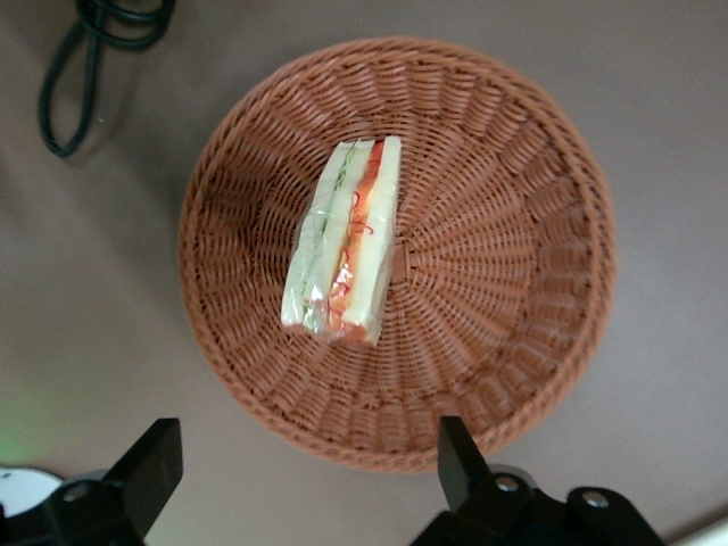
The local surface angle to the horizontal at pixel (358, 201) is 42°.
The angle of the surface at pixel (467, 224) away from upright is 87°.
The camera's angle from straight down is 11°.
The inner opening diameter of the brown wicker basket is 273 millimeters.
